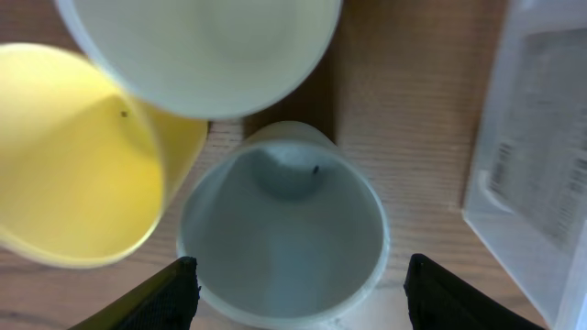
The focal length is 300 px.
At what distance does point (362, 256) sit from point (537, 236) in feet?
0.235

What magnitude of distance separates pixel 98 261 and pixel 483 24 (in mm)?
212

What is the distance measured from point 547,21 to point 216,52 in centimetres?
16.8

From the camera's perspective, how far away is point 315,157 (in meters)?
0.183

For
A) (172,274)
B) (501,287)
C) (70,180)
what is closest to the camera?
(172,274)

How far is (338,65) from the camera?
165 mm

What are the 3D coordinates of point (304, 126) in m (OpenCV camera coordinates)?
(0.005, -0.022, 0.169)

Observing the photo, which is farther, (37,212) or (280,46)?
(280,46)

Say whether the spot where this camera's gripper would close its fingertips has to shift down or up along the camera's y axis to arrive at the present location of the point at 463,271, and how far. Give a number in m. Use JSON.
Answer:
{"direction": "down", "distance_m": 0.043}

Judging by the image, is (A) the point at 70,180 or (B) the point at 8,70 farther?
(A) the point at 70,180

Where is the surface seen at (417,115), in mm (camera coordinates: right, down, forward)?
(72, -30, 175)

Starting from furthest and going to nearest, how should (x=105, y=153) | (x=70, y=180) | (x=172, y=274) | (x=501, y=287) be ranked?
(x=501, y=287) → (x=105, y=153) → (x=70, y=180) → (x=172, y=274)

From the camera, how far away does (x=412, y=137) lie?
18.0 centimetres

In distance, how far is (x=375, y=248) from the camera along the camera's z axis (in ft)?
0.378

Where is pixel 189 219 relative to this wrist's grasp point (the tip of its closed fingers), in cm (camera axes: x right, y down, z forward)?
(-3.9, -1.3, 1.7)

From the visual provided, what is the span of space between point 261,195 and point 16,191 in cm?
11.2

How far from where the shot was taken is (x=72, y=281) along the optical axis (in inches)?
8.62

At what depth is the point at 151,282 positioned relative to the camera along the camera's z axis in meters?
0.074

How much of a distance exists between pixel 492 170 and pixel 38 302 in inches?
12.87

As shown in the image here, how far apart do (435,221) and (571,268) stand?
0.316 ft

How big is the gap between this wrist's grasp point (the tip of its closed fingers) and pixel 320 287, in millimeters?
41

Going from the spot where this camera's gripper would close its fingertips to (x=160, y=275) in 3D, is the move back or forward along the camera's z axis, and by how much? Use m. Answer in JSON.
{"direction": "back", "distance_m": 0.017}

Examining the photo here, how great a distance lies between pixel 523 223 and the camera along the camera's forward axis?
13.0cm

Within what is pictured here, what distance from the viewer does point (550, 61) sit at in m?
0.118

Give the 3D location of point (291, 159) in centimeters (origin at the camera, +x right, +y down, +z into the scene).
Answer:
(-0.3, -0.4, 18.4)

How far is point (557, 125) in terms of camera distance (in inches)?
4.42

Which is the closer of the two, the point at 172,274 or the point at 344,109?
the point at 172,274
